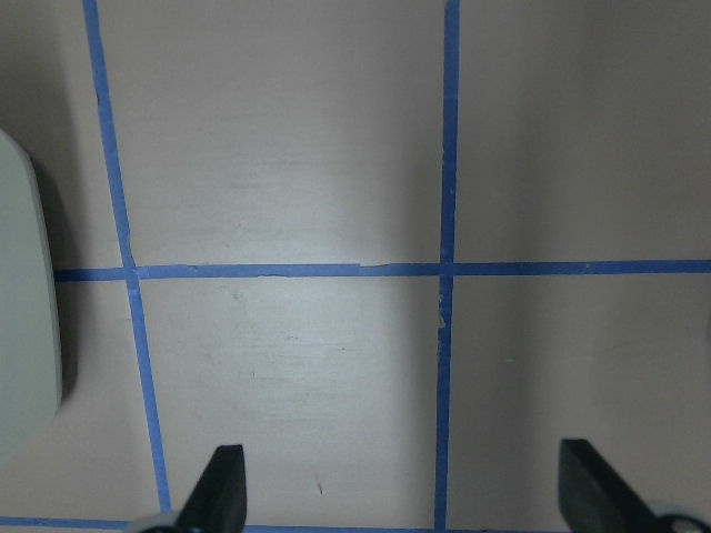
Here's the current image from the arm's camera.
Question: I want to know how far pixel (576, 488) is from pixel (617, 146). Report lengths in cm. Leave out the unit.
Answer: 28.7

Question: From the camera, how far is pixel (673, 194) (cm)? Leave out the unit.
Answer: 35.9

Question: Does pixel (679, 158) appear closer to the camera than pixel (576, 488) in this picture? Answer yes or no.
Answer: No.

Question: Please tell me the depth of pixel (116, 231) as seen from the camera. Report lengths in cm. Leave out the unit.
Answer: 39.0

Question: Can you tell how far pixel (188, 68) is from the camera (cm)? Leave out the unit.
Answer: 35.5

